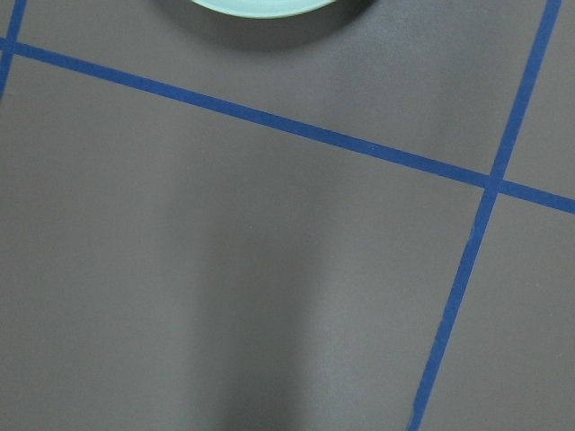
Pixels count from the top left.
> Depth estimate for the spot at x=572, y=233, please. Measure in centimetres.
31.2 centimetres
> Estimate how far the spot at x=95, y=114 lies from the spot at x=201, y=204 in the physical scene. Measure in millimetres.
116 millimetres
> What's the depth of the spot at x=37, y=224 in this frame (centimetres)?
35.3 centimetres
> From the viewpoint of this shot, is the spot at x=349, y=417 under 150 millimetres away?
no
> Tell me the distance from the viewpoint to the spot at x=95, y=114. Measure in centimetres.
34.3 centimetres
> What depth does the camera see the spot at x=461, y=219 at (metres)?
0.319 metres
